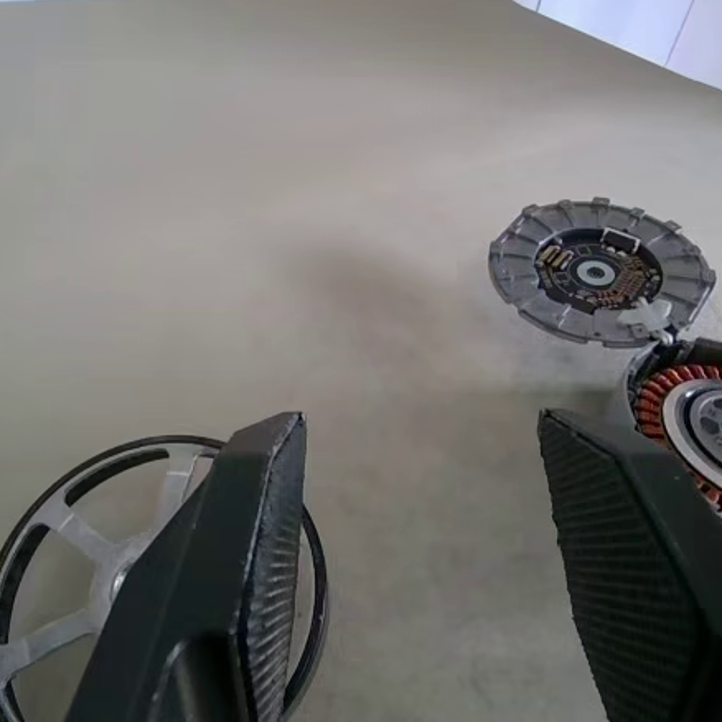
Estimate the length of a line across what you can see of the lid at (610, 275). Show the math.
True size ≈ 8.7 cm
Edges: (496, 240), (703, 305)
Apparent size = √((703 - 496)² + (305 - 240)²) = 217 px
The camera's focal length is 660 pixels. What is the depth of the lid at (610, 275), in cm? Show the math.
Distance = focal length × true size / apparent size = 660 × 8.7 / 217 = 26.5 cm
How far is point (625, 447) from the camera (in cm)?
8.3
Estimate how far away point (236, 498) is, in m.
0.074
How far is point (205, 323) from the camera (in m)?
0.259
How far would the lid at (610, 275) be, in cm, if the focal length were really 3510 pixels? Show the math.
Distance = focal length × true size / apparent size = 3510 × 8.7 / 217 = 140.7 cm
